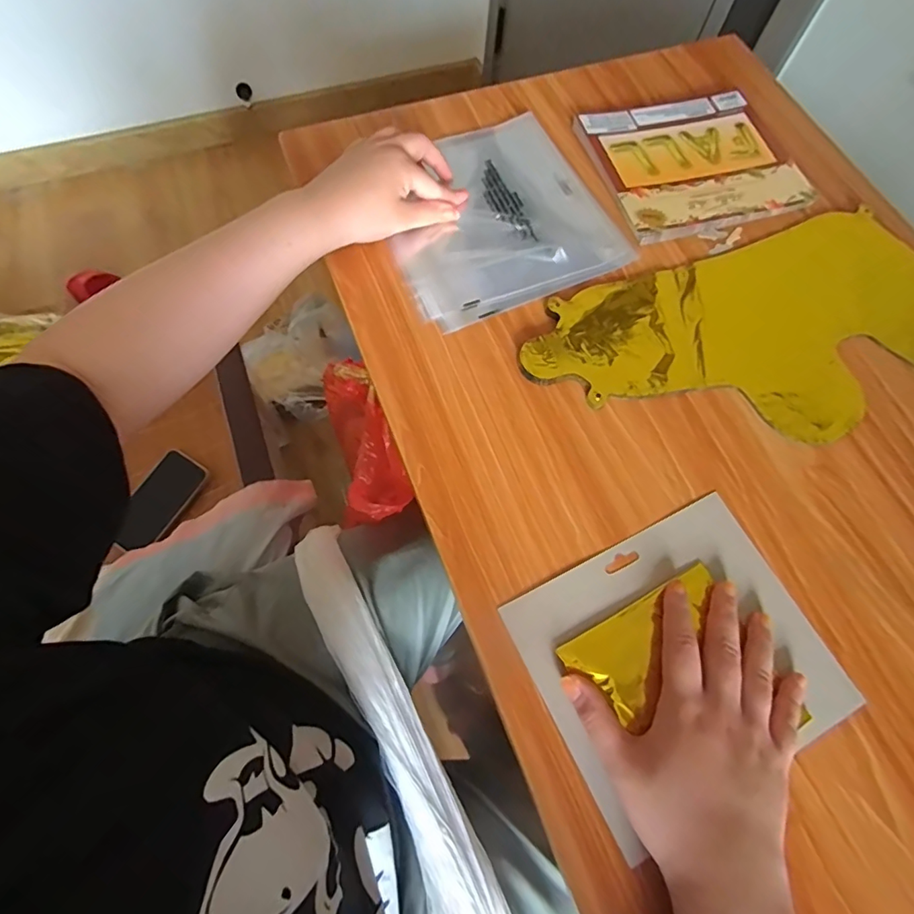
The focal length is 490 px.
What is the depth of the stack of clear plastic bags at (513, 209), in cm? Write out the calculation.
Opposite edges: (395, 259), (586, 186)
Physical span ≈ 19.3 cm
Span in pixels = √((586 - 395)² + (259 - 186)²) = 204 px
Distance = focal length · physical span / span in pixels = 490 · 19.3 / 204 = 46.4 cm
